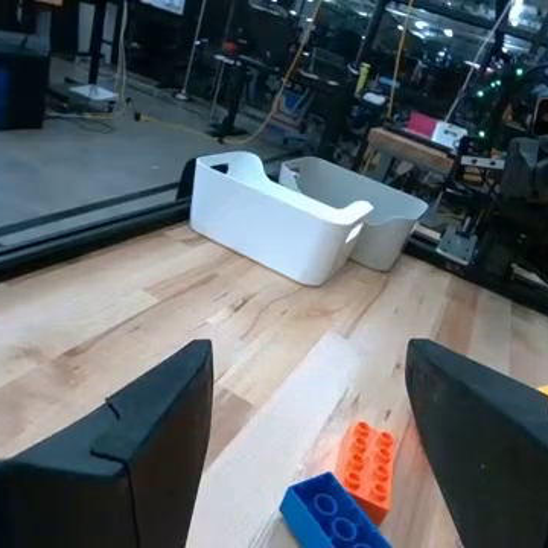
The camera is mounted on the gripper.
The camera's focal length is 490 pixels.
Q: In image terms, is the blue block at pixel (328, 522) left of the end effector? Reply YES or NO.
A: NO
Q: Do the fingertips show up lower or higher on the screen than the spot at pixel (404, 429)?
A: higher
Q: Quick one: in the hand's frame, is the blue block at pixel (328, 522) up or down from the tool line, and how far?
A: down by 14.4 cm
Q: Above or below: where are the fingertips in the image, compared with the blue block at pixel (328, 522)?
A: above
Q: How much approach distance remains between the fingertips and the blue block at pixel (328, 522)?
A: 9.3 cm
